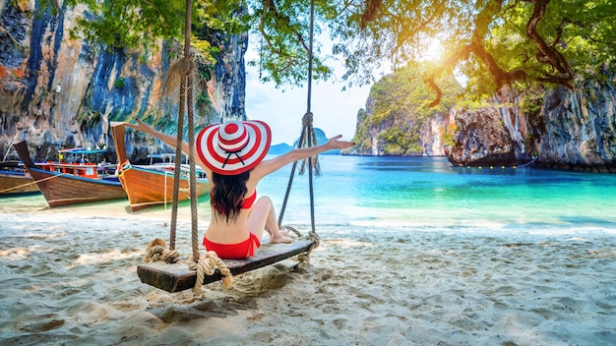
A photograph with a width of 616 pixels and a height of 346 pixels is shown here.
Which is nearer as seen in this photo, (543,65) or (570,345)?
(570,345)

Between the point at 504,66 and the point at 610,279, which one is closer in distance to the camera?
the point at 610,279

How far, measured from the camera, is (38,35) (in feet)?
44.5

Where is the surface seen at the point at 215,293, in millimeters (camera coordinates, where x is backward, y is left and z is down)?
(-2475, 677, 878)

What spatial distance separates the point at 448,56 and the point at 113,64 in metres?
16.1

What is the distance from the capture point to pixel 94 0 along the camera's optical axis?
17.7 feet

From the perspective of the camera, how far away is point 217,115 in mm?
26438

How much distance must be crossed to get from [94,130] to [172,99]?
19408 mm

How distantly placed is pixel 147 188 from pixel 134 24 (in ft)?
18.7

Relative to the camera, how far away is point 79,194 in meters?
10.6

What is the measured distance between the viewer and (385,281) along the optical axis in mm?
2787

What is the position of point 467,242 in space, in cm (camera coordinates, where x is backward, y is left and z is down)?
(-473, -223, 97)

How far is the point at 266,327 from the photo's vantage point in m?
1.89

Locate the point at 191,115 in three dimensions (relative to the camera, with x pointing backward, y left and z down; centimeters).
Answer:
(-211, 72, -36)

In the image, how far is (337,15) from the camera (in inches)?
249

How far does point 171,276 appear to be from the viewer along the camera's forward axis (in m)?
1.78

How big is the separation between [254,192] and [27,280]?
6.33ft

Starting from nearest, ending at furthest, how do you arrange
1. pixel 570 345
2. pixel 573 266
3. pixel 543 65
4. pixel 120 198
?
pixel 570 345, pixel 573 266, pixel 543 65, pixel 120 198

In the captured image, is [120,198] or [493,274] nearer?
[493,274]

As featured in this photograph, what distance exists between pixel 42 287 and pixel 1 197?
525 inches

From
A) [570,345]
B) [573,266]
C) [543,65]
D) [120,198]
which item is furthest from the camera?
[120,198]

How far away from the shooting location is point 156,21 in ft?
17.3

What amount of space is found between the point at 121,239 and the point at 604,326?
4.89 m
